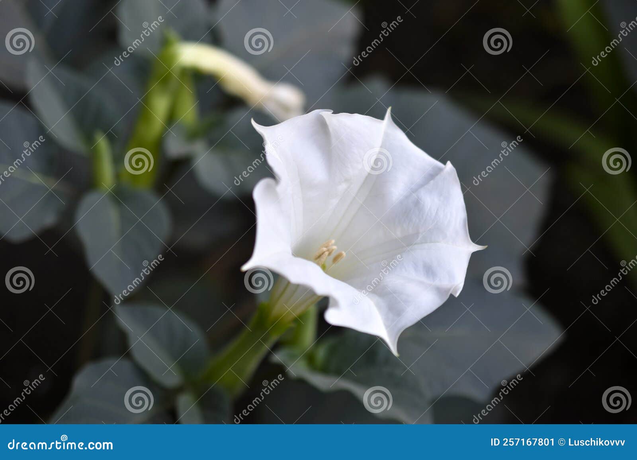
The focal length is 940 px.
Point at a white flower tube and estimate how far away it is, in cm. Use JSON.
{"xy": [359, 223], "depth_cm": 39.7}
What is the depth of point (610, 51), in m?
0.577
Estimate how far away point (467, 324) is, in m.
0.468
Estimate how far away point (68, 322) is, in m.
0.530
